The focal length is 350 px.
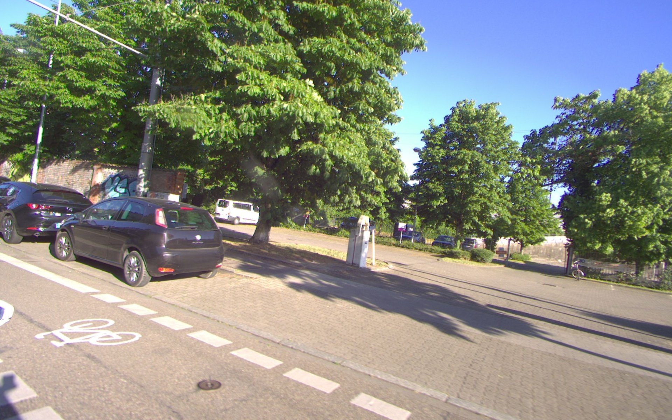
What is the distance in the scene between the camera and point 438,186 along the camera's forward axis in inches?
996

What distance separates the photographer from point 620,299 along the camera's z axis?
46.2 feet

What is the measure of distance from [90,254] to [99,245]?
0.62 meters

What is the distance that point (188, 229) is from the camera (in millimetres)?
6258

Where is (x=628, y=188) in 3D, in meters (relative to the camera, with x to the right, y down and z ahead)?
(17.85, -1.86, 21.22)

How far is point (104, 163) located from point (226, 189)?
23.1 metres

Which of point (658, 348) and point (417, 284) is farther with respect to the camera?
point (417, 284)

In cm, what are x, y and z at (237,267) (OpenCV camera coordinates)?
(-234, 108, 810)

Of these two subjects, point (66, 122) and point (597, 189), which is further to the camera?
point (597, 189)

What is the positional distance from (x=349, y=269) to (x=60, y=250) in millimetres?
6678

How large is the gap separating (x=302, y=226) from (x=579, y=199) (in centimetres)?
2158

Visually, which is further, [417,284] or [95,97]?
[95,97]

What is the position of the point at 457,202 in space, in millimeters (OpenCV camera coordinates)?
(8768, -1207, 25216)

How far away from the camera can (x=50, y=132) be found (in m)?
16.8

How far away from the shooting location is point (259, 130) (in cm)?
830

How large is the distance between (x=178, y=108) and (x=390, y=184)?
20.5 ft

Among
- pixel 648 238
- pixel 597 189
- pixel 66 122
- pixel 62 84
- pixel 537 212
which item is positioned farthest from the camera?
pixel 537 212

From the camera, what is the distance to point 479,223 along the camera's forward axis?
25.3 meters

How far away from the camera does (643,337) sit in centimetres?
674

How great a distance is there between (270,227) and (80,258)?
500 cm

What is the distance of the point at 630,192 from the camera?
21.1 m

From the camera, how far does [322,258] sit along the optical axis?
11.0m

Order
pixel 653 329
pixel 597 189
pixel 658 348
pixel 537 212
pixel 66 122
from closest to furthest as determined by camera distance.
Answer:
pixel 658 348
pixel 653 329
pixel 66 122
pixel 597 189
pixel 537 212
